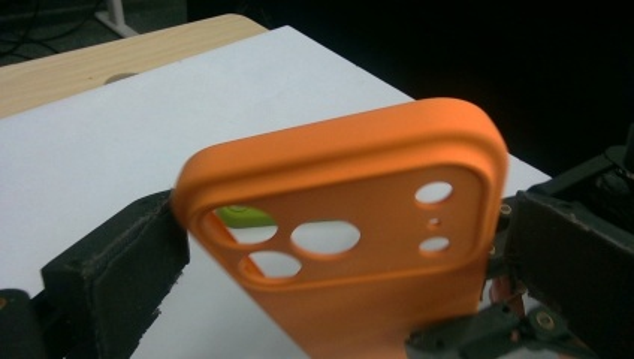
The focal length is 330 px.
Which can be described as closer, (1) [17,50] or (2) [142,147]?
(2) [142,147]

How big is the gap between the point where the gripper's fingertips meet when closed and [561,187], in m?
0.102

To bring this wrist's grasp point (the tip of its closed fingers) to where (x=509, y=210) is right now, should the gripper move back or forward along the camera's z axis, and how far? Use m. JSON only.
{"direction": "forward", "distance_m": 0.028}

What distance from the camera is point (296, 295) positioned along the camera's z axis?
0.326 feet

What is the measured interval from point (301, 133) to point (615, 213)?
0.135m

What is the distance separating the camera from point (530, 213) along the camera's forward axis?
3.10 inches

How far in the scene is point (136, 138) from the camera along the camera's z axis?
0.270 m

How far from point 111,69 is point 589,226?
421 millimetres

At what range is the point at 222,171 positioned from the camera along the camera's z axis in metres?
0.071

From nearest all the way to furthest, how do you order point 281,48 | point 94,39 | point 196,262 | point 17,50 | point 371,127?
1. point 371,127
2. point 196,262
3. point 281,48
4. point 17,50
5. point 94,39

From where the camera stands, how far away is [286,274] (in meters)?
0.226

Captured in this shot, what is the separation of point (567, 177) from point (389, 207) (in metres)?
0.120

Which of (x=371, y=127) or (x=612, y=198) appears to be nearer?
(x=371, y=127)

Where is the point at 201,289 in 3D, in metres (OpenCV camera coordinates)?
(-0.073, 0.069, 0.205)

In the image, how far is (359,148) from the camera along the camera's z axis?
0.213ft

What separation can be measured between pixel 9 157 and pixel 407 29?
858mm

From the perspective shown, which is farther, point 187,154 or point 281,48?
point 281,48

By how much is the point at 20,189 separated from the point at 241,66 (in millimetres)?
241

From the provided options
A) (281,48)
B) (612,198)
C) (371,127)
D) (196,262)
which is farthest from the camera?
(281,48)

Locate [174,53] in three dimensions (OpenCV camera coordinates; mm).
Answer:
(-178, -157, 401)

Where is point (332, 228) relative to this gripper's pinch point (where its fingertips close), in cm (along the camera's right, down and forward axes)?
(0.3, 3.2, 14.9)

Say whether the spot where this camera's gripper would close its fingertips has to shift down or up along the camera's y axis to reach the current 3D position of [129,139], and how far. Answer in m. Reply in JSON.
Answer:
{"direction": "up", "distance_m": 0.040}

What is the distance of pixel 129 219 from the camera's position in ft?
0.229

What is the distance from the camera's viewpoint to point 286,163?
0.223ft

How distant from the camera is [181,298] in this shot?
0.198 metres

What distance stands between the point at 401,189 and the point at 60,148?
0.277 meters

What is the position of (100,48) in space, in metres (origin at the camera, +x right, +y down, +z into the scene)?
(-0.249, -0.151, 0.371)
